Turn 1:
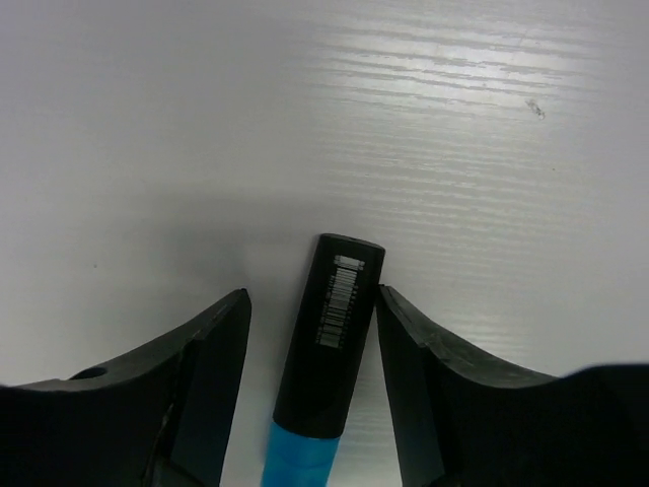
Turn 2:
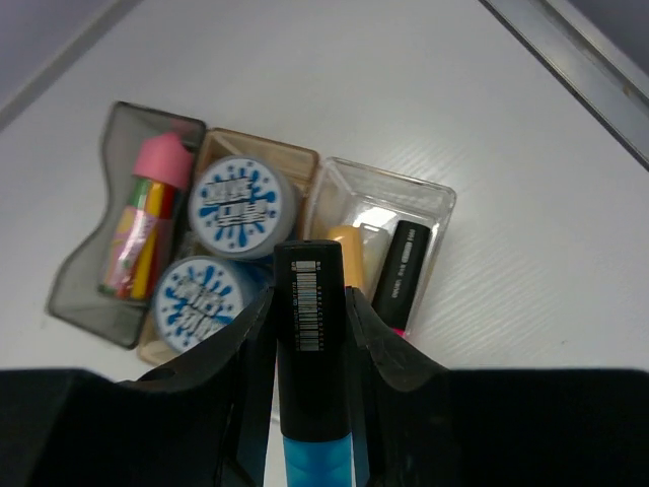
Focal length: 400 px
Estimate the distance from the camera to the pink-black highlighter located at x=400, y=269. 26.8cm.
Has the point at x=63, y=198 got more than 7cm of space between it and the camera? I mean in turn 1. Yep.
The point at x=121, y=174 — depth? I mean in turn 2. 29.7cm.
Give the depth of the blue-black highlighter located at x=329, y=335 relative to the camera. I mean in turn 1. 13.6cm.
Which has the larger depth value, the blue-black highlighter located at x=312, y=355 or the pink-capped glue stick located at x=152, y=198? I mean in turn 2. The pink-capped glue stick.
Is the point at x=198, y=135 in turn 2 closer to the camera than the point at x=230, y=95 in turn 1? Nope.
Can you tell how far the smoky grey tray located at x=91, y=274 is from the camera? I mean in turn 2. 29.0cm.
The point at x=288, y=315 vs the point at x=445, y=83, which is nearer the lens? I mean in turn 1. The point at x=445, y=83.
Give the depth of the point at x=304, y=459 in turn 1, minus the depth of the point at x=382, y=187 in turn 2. -12.5cm.
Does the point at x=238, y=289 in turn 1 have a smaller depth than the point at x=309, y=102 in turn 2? Yep.
